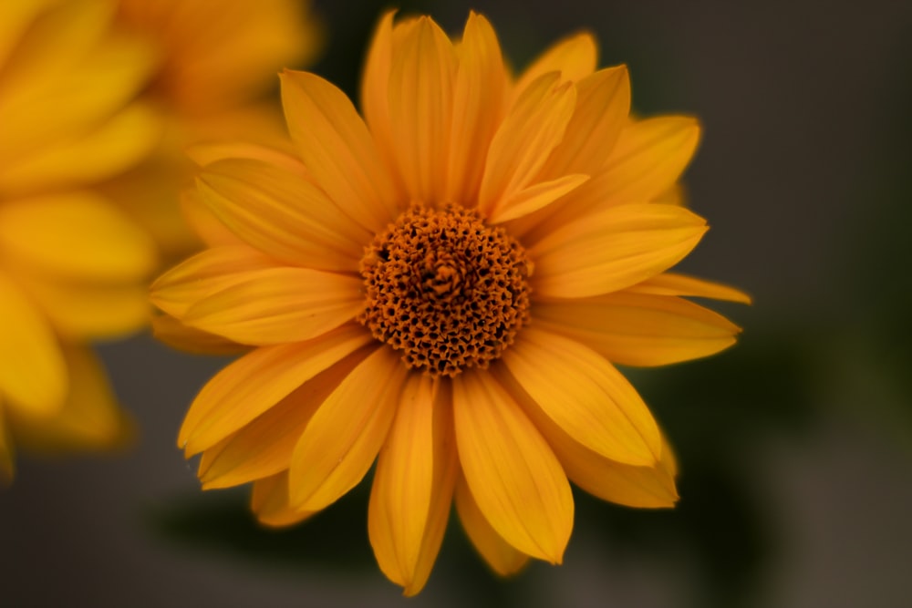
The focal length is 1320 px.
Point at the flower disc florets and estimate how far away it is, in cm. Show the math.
Pixel: (446, 289)
Endpoints: (373, 242), (515, 334)
Apparent span = √((515 - 373)² + (334 - 242)²) = 169 px
Physical span ≈ 2.0 cm
Depth = focal length · physical span / apparent span = 1320 · 2.0 / 169 = 15.6 cm
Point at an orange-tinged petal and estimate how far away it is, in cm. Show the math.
Pixel: (638, 327)
Endpoints: (536, 316), (733, 336)
Apparent span = √((733 - 536)² + (336 - 316)²) = 198 px
Physical span ≈ 2.3 cm
Depth = focal length · physical span / apparent span = 1320 · 2.3 / 198 = 15.3 cm
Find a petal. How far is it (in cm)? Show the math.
Pixel: (413, 485)
Endpoints: (406, 594), (428, 377)
Apparent span = √((428 - 406)² + (594 - 377)²) = 218 px
Physical span ≈ 2.5 cm
Depth = focal length · physical span / apparent span = 1320 · 2.5 / 218 = 15.1 cm
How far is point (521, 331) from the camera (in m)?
0.157
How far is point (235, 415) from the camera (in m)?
0.145
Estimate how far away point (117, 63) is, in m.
0.168
